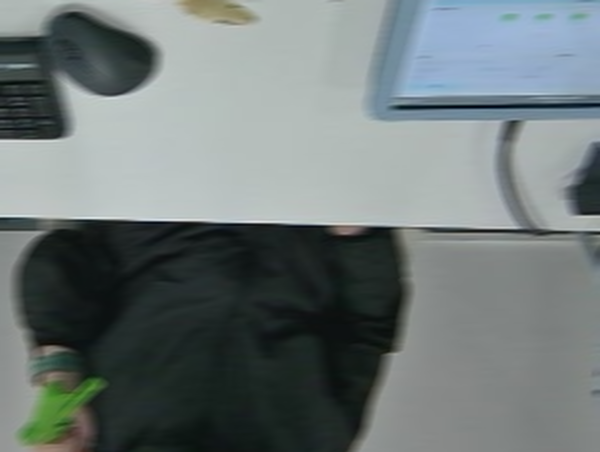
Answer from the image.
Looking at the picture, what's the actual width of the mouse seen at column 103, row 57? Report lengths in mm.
62mm
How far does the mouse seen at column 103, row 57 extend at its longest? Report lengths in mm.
101mm
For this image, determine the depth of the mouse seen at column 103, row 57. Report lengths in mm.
784mm
